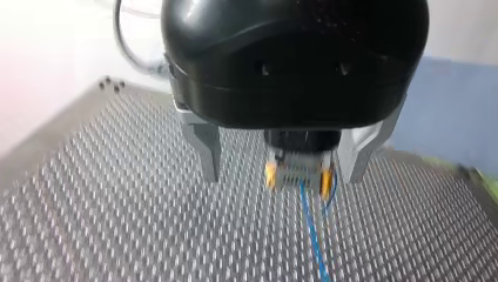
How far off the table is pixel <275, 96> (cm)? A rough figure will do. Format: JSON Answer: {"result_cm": 30}
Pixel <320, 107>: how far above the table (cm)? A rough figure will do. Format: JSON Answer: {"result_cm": 30}
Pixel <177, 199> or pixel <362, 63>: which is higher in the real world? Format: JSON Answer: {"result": "pixel <362, 63>"}
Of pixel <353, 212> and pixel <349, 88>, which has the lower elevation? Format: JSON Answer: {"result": "pixel <353, 212>"}
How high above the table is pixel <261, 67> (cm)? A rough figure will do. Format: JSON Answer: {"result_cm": 31}
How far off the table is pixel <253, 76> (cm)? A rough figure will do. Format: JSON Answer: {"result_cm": 31}
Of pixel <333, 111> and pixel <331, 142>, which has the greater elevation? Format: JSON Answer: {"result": "pixel <333, 111>"}
